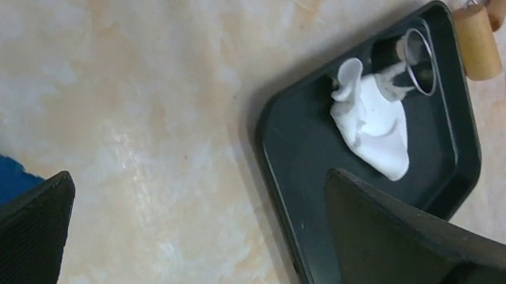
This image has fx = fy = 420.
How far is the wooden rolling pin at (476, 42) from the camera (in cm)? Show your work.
Real size ≈ 10.0 cm
Edges: (467, 3), (486, 78)
Size in the image = √((486 − 467)² + (78 − 3)²) = 77 px
Depth = focal length × real size / size in the image = 420 × 10.0 / 77 = 54.5 cm
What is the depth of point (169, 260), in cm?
28.9
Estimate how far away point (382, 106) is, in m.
0.419
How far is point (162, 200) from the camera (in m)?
0.285
